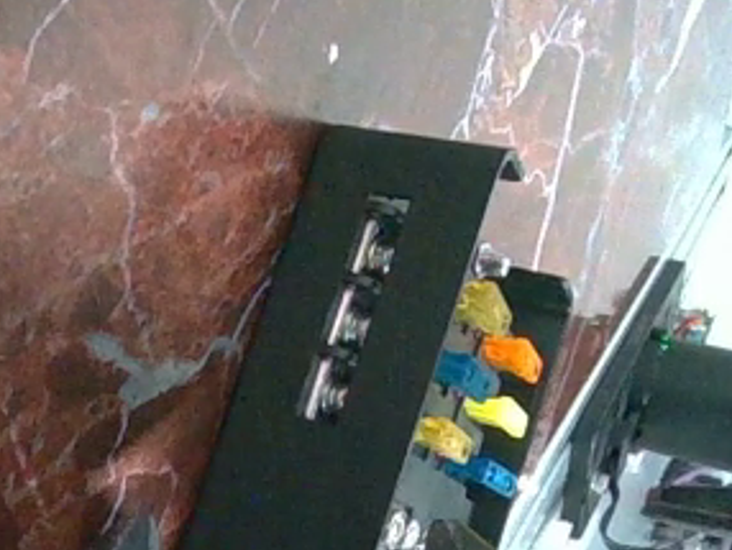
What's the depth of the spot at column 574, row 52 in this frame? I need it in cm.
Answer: It's 31.8 centimetres away.
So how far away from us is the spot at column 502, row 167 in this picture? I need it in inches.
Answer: 6.5 inches or so.
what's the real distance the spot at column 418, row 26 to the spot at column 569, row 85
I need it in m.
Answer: That's roughly 0.126 metres.
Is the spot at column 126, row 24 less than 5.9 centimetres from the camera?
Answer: no
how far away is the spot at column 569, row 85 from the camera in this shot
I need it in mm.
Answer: 320 millimetres.
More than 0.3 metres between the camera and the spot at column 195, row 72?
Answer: no
